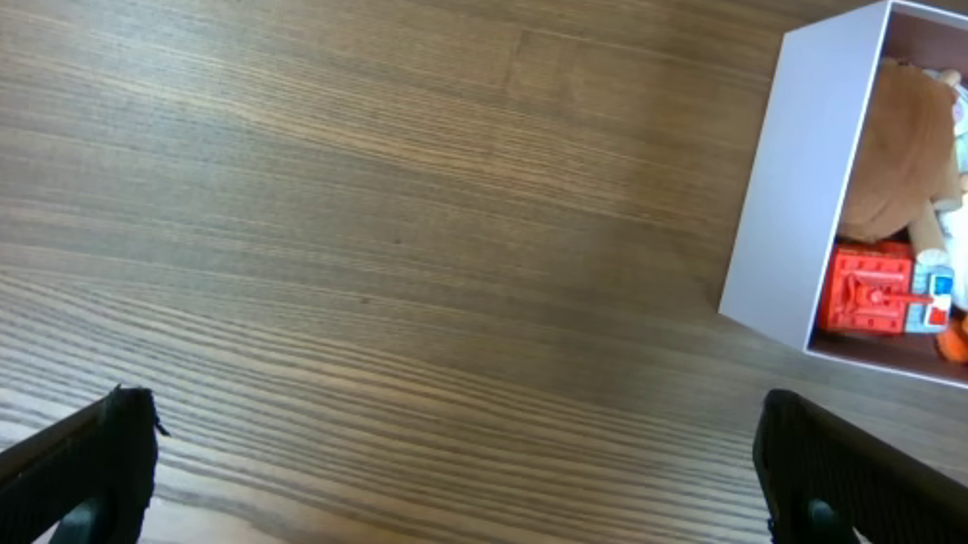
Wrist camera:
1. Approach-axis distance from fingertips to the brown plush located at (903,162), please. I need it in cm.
Something like 24 cm.
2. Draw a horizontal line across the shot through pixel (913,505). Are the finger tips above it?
Yes.
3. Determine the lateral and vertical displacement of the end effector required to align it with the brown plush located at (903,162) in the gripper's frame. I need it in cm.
Go 24 cm right and 6 cm down.
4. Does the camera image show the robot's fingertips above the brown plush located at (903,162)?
No.
